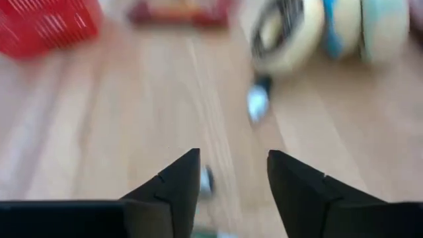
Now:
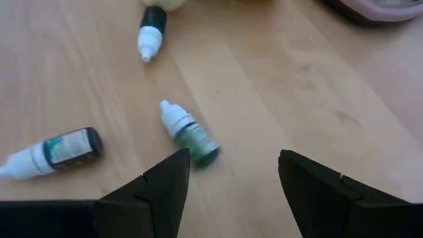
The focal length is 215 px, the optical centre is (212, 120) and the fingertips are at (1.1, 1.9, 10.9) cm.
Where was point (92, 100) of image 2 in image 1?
[210, 147]
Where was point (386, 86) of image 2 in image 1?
out of view
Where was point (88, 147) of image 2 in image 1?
[208, 187]
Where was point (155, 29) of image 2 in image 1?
[263, 95]
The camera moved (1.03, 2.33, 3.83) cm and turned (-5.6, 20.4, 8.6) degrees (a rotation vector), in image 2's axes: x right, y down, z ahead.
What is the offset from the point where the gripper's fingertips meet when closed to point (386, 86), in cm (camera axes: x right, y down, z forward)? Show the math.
In image 1: out of view, so can't triangulate
Depth by eye ≈ 18.8 cm
Right of the camera ≈ 15.4 cm
Down from the camera ≈ -3.0 cm
From the fingertips = (right, down, depth) - fingertips = (15.4, -3.0, 18.8) - (1.1, 1.9, 10.9) = (14.3, -4.9, 7.9) cm
Is that point where the fingertips would close? no
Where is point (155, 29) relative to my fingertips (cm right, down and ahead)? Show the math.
In image 1: (263, 95)
Lens distortion: small
Without the rotation = (263, 95) rotated by (5.6, -20.4, -8.6) degrees = (180, 72)
Disparity in y = 72 - 29 = 43 px
Pixels from centre = 72 - 120 = -48 px
Depth = (focal length · move down - pixels from centre · move ahead) / disparity = (215 · 2.33 - (-48) · 3.83) / 43 = (500.95 - (-183.84)) / 43 = 684.79 / 43 = 15.9 cm
Right of the camera = (x - centre x) · depth / focal length = (155 - 212) · 15.9 / 215 = -4.2 cm
Down from the camera = (y - centre y) · depth / focal length = (29 - 120) · 15.9 / 215 = -6.7 cm
From the fingertips = (right, down, depth) - fingertips = (-4.2, -6.7, 15.9) - (1.1, 1.9, 10.9) = (-5.3, -8.6, 5.0) cm
Is that point where the fingertips would close? no
